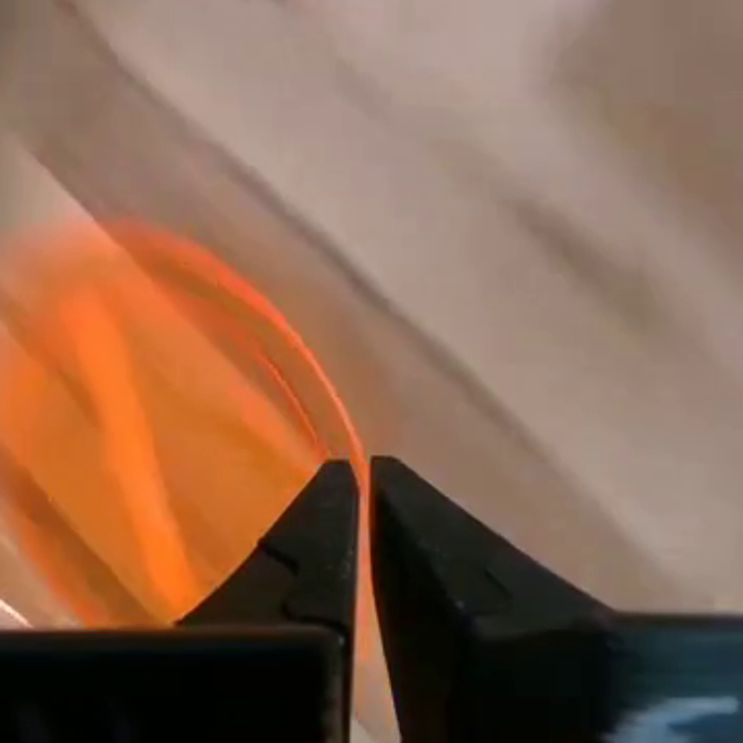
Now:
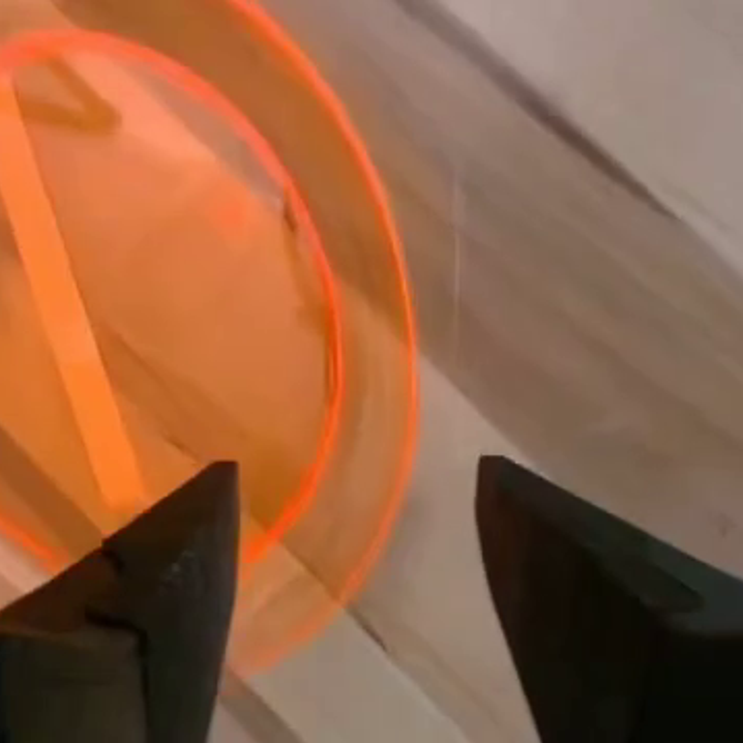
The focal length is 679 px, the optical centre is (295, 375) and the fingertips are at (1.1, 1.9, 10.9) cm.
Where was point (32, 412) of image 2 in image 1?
[110, 534]
